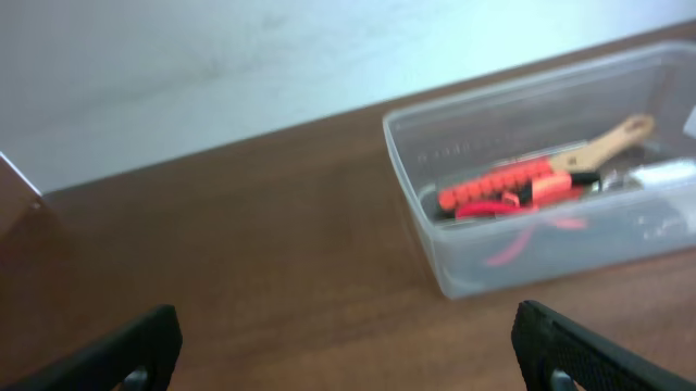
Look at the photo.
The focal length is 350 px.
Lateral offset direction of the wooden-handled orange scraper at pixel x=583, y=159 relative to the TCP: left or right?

right

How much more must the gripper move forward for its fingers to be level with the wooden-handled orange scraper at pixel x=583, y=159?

286 millimeters

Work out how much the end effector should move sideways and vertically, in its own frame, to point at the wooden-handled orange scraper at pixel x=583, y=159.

right 251 millimeters and down 57 millimeters

